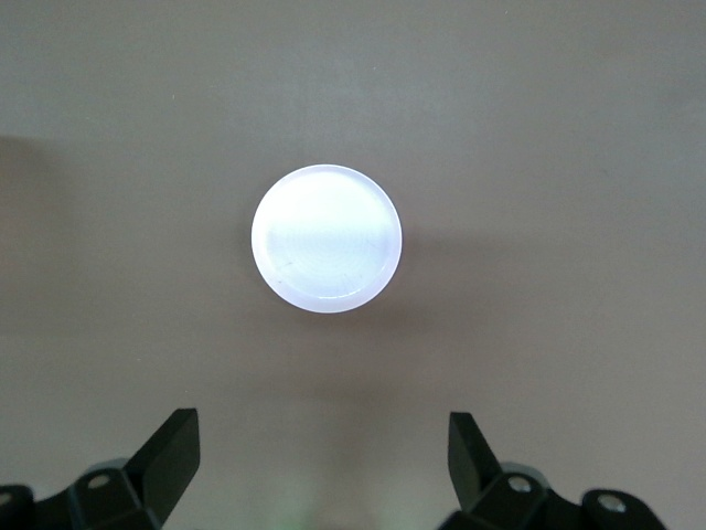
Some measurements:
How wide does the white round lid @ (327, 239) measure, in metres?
Looks like 0.183 m.

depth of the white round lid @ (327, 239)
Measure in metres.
I'd say 0.541 m.

